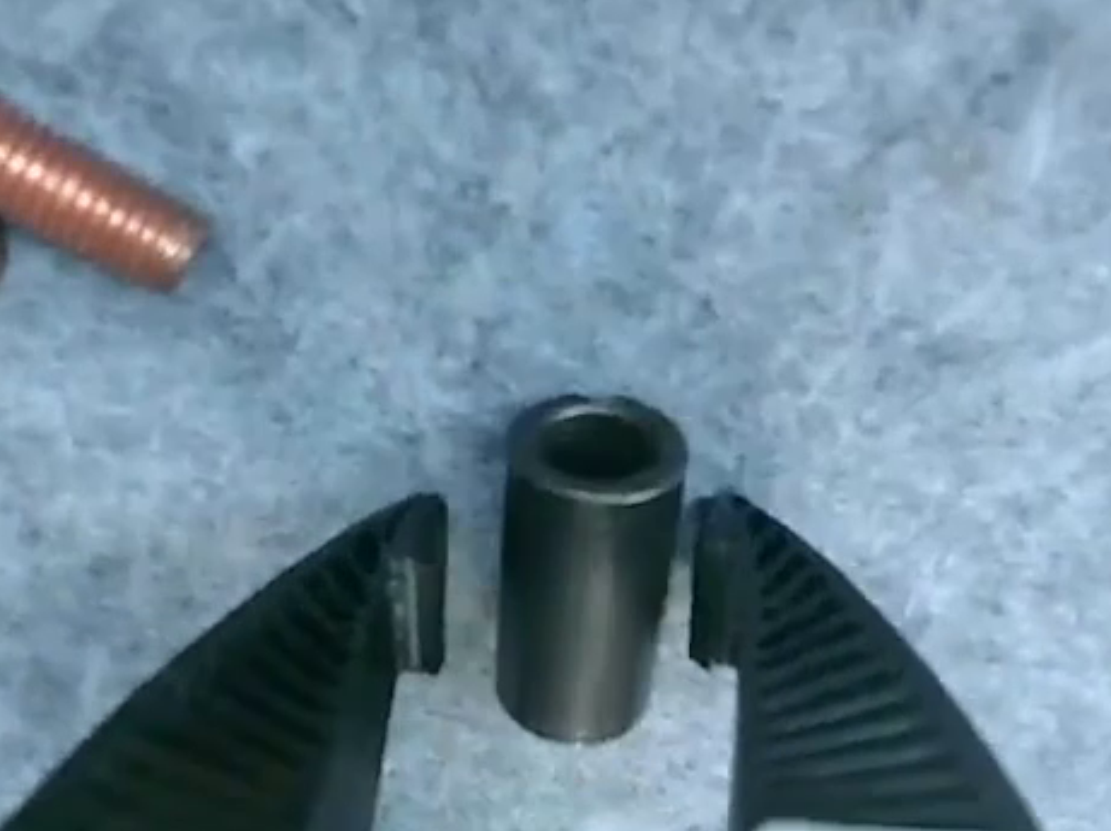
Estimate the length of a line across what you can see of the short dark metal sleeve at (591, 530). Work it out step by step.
Physical size ≈ 3.7 cm
Endpoints: (578, 740), (600, 399)
Size in pixels = √((600 - 578)² + (740 - 399)²) = 342 px
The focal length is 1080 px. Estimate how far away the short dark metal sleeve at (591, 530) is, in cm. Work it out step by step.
Distance = focal length · physical size / size in pixels = 1080 · 3.7 / 342 = 11.7 cm
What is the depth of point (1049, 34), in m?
0.10
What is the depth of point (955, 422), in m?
0.12
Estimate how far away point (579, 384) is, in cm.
11.7
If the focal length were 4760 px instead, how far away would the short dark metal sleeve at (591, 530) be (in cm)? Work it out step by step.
Distance = focal length · physical size / size in pixels = 4760 · 3.7 / 342 = 51.5 cm
